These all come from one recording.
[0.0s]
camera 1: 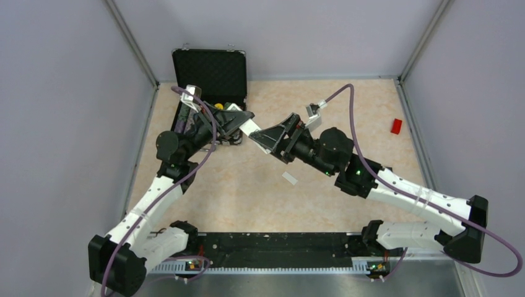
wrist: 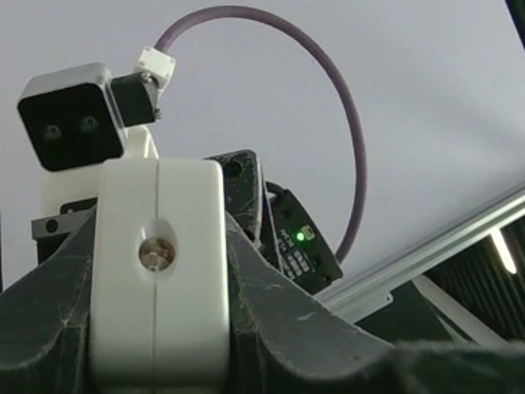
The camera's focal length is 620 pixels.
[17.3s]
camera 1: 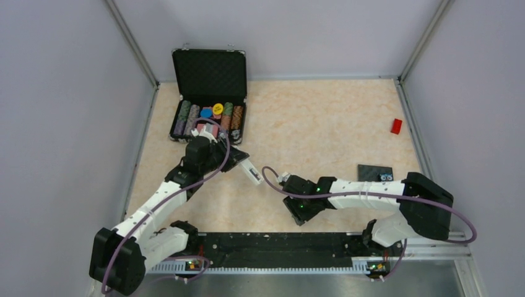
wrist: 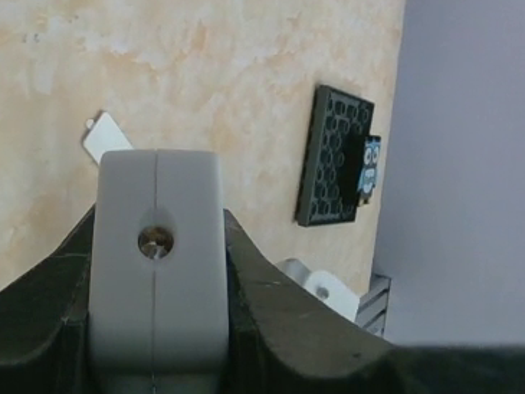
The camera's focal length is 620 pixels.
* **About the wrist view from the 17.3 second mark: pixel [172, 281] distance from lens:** 9.0 cm
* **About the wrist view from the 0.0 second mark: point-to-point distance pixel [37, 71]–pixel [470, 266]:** 419.3 cm
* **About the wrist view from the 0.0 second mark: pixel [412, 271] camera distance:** 96.7 cm
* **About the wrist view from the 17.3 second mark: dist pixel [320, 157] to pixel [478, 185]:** 30.9 cm
